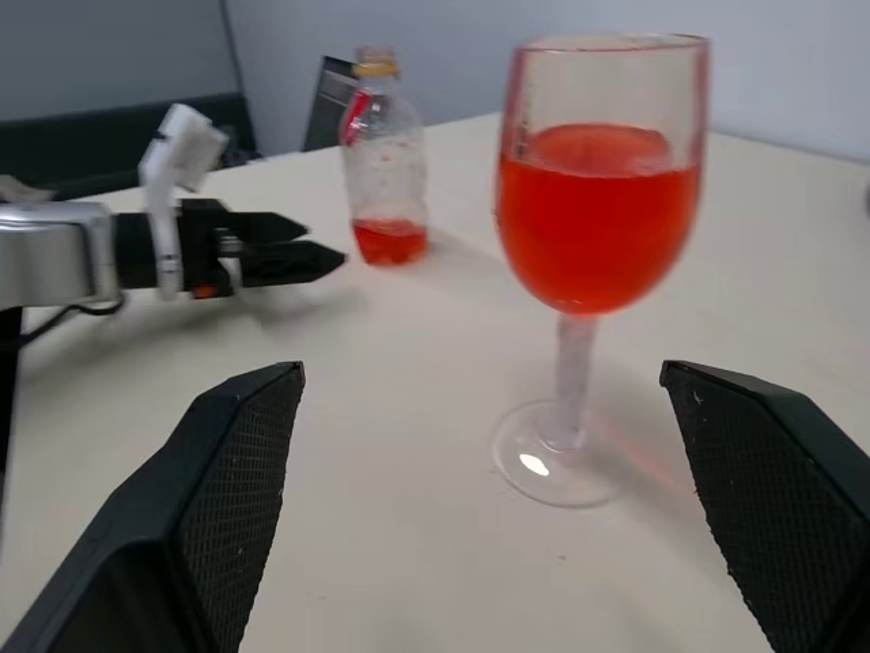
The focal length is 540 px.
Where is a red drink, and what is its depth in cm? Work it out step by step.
Location: (596, 207)
Endpoints: (498, 219), (692, 219)
Size in the image = 692 - 498 = 194 px
Actual size ≈ 6.3 cm
Depth = focal length * actual size / size in the image = 540 * 6.3 / 194 = 17.5 cm
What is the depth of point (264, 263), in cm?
36.0
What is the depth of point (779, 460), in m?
0.069
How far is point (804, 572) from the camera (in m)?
0.064
